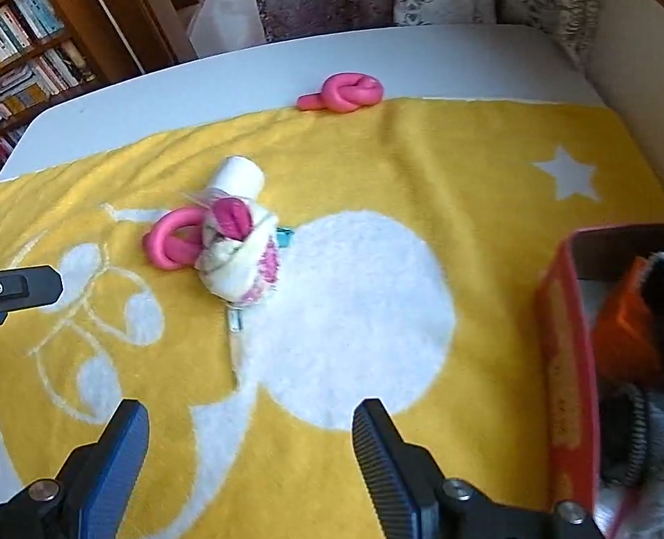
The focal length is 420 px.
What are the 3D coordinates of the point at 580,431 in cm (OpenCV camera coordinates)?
(11.8, 7.0, 15.7)

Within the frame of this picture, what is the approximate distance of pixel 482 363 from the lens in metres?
0.224

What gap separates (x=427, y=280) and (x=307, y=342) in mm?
86

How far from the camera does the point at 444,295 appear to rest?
254 mm

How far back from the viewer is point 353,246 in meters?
0.279

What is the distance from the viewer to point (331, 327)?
25.2 cm

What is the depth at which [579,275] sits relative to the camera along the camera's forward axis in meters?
0.227

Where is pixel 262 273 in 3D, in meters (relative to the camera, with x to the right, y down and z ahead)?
(-0.041, 0.003, 0.244)

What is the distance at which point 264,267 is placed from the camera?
0.801 feet

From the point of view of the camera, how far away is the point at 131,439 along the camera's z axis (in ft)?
0.291

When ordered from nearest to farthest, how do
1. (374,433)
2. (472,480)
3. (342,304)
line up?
(374,433) < (472,480) < (342,304)

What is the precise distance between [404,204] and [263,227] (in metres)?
0.110

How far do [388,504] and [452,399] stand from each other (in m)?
0.146

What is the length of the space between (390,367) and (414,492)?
0.160 meters

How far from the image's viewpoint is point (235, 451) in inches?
8.75

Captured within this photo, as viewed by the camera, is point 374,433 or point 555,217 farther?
point 555,217

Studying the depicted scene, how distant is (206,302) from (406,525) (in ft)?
0.761

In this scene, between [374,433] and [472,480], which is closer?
[374,433]

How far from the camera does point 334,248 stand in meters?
0.277

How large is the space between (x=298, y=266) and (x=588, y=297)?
18.9 cm

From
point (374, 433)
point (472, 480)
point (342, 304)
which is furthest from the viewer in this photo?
point (342, 304)

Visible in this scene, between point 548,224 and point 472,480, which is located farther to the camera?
point 548,224

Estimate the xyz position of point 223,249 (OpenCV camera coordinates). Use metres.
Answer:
(-0.062, -0.012, 0.234)
